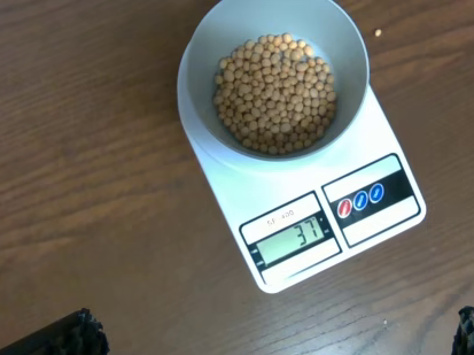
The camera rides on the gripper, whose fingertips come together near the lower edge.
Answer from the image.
Question: Measured only along the gripper's pointing direction, how far away from the fingertips is the white scale seen at (313, 207) (mm)?
Answer: ~198 mm

Question: Is the white scale seen at (313, 207) left or right of the robot hand?
Answer: right

Question: how far r the fingers from the bowl seen at (239, 21)
Use mm.
Answer: ~237 mm

Question: Give the straight-line distance between the display seen at (295, 237) and the tool tip. Use mm.
Answer: ~204 mm

